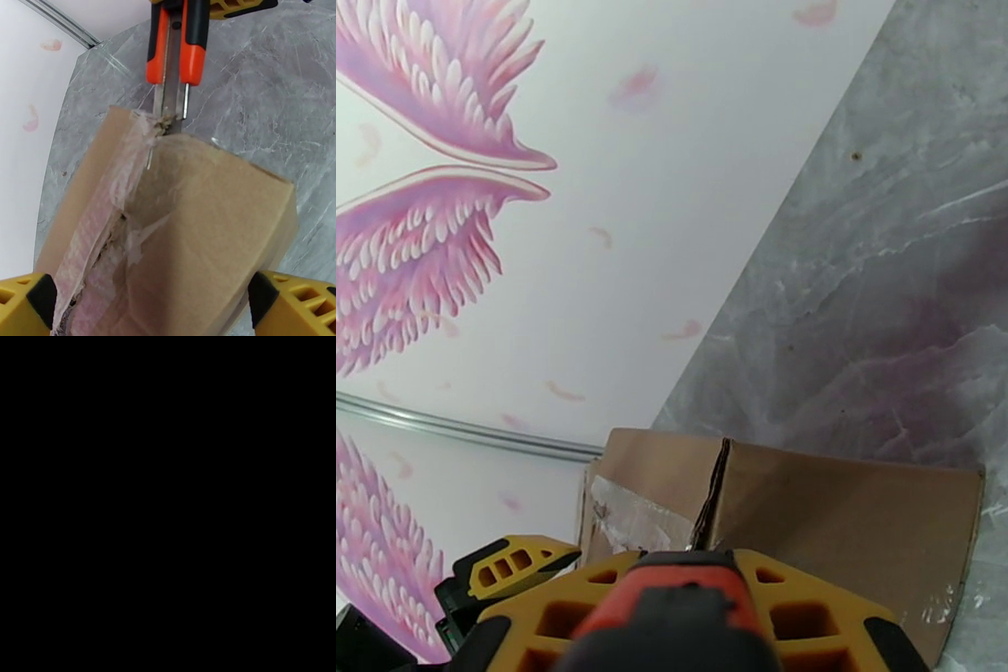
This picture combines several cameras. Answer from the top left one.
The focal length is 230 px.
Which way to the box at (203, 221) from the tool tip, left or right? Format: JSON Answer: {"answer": "right"}
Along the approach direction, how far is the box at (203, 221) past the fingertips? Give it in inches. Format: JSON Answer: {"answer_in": 0.6}
